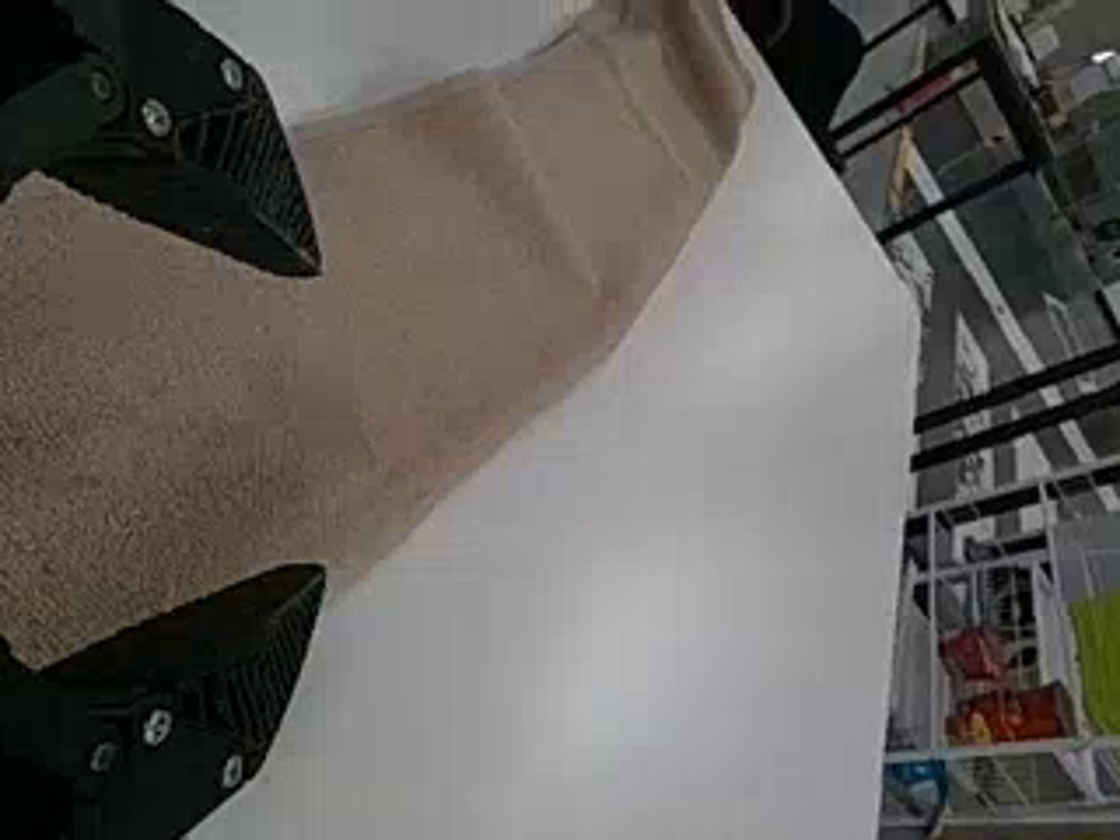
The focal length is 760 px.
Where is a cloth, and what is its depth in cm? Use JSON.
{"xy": [232, 418], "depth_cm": 27.4}
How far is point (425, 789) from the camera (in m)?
0.290
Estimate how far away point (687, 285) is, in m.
0.577
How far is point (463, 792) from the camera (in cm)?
30.1
